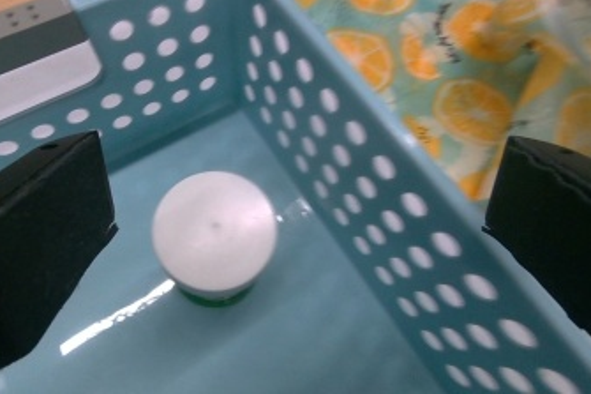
- is the white-lidded jar at <214, 232> less than 1.6 cm across
(yes/no)
= no
- Which way along the image's horizontal axis does the basket at <359, 174> need to go to meet the white-lidded jar at <214, 232>? Reply with left or right.
= left
